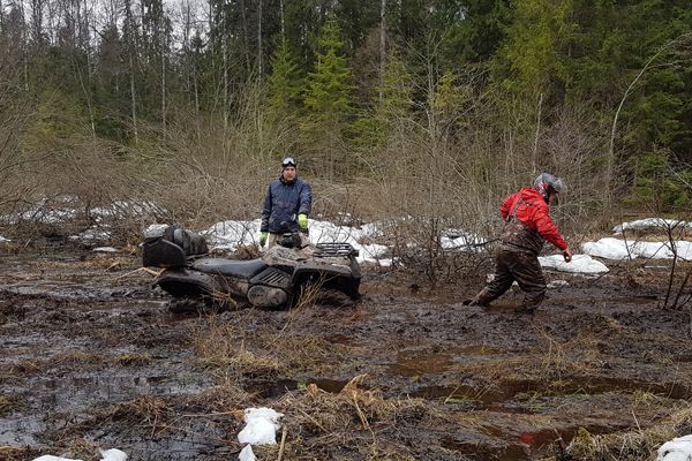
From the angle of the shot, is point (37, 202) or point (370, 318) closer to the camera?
point (370, 318)

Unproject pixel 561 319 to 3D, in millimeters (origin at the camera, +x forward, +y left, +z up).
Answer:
(8102, -2567, -1067)

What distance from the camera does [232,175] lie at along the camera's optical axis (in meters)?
16.8

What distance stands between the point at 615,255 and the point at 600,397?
972 cm

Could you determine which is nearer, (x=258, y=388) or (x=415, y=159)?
(x=258, y=388)

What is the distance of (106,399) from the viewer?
502 centimetres

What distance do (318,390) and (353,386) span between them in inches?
9.6

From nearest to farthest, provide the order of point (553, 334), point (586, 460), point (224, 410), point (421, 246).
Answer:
1. point (586, 460)
2. point (224, 410)
3. point (553, 334)
4. point (421, 246)

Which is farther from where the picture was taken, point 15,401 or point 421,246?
point 421,246

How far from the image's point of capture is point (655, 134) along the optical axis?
82.3 ft

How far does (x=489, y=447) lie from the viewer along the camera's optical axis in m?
4.22

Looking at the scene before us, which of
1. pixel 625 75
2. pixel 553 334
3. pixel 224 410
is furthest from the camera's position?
pixel 625 75

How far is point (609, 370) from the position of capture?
235 inches

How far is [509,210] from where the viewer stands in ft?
28.4

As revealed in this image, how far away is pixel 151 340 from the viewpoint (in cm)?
678

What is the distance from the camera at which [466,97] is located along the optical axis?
14.0 m

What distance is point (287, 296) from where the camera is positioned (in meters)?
8.05

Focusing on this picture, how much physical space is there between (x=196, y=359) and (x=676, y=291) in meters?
7.69

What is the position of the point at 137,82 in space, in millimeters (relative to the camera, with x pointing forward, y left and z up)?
(38594, 11835, 8425)

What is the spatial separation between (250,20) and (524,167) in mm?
29227

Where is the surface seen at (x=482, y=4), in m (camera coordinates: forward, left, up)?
(29.73, -5.99, 9.93)

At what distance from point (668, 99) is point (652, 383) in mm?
21005

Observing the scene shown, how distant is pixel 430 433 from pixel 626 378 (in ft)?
7.50
